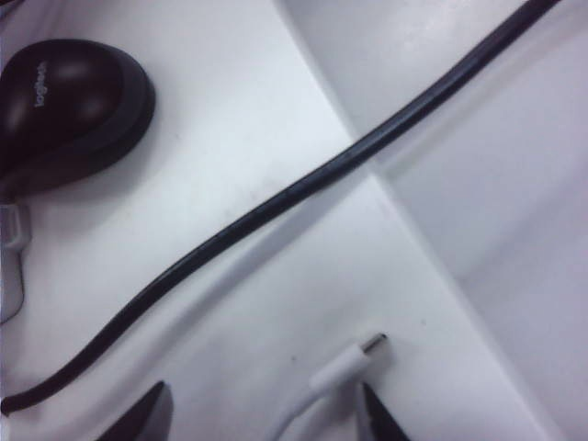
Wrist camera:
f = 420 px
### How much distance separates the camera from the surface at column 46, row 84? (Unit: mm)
about 171 millimeters

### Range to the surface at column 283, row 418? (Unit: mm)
about 129 millimeters

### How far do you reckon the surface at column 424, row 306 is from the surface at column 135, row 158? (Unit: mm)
about 142 millimeters

